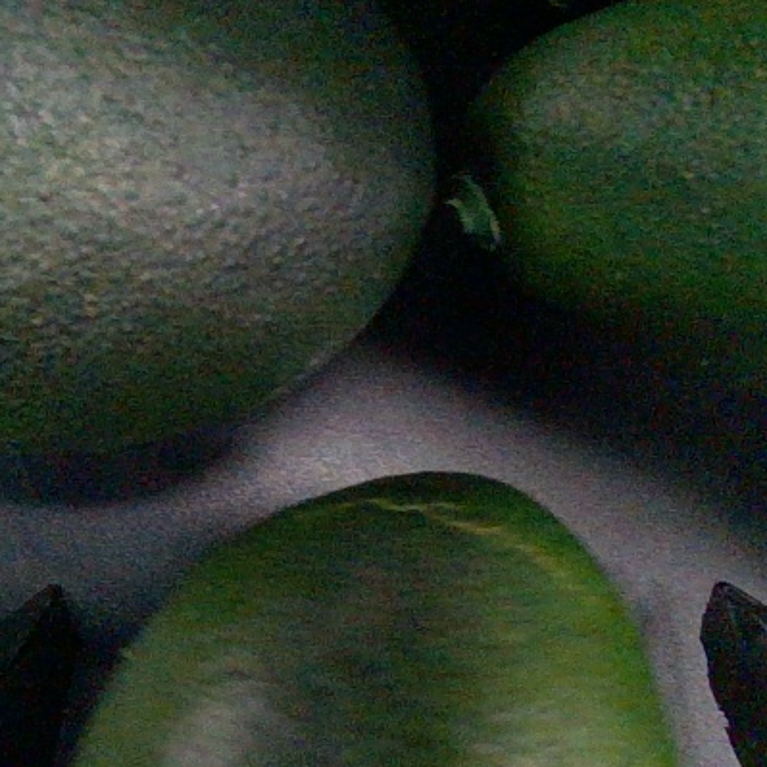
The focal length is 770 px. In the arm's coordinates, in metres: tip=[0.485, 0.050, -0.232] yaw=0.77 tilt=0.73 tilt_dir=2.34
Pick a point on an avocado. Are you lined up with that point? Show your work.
Avocado: pixel (364, 677)
Where the gripper would land if lowered straight down: (366, 605)
Error right in the picture ≈ -0.003 m
Error up in the picture ≈ -0.005 m
Picture right, in the arm's axes = (cos(yaw), sin(yaw)) = (cos(0.77), sin(0.77)) = (0.718, 0.696)
Picture up, in the arm's axes = (-sin(yaw), cos(yaw)) = (-0.696, 0.718)
Move = error right × picture right + error up × picture up = -0.003 × (0.718, 0.696) + (-0.005) × (-0.696, 0.718) = (0.001, -0.006) m
Goal = tip + move = (0.485, 0.050) + (0.001, -0.006) = (0.486, 0.044) m
Length of the move = √(0.001² + (-0.006)²) = 0.006 m
Lined up (within 0.02 m)? 0.006 < 0.02, so yes
